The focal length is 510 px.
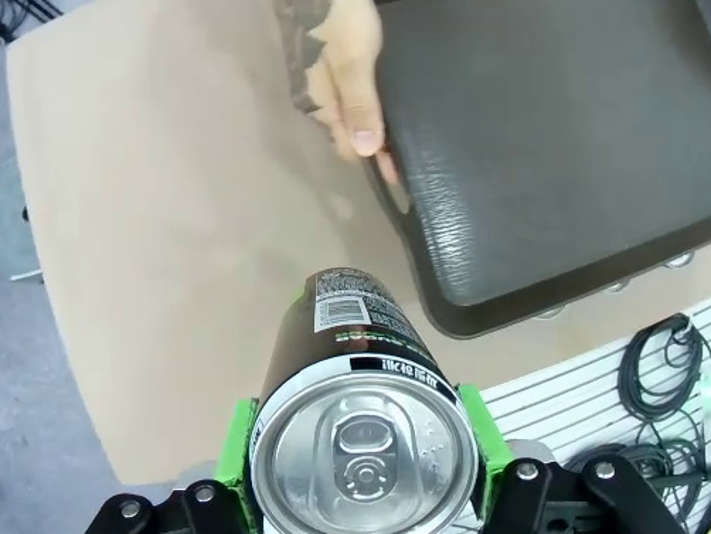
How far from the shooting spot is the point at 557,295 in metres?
0.409

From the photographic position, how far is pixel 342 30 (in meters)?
0.300

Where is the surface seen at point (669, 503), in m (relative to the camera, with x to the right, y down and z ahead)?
(0.561, 0.428, 0.732)

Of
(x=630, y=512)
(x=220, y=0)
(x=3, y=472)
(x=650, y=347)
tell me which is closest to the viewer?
(x=630, y=512)

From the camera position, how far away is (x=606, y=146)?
0.424 m

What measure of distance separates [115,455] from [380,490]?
577mm

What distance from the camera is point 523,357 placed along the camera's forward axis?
0.578 meters

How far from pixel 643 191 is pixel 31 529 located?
2.070 m

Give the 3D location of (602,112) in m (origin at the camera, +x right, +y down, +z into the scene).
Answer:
(0.228, -0.143, 0.423)

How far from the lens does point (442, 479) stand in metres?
0.111

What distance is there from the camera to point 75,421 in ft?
4.702

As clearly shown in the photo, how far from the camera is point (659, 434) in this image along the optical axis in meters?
0.738

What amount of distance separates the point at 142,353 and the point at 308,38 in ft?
1.350

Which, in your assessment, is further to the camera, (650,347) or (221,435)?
(650,347)

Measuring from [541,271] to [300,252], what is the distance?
10.16 inches

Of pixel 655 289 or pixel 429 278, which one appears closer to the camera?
pixel 429 278

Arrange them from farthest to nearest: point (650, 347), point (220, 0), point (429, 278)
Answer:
point (650, 347), point (220, 0), point (429, 278)

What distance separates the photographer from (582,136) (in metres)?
0.423

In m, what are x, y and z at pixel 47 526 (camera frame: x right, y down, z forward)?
(-1.119, 0.935, 1.451)

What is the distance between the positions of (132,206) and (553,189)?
44.5 centimetres

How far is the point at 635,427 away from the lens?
749mm

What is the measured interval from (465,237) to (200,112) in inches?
12.93

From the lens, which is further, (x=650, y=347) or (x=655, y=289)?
(x=650, y=347)
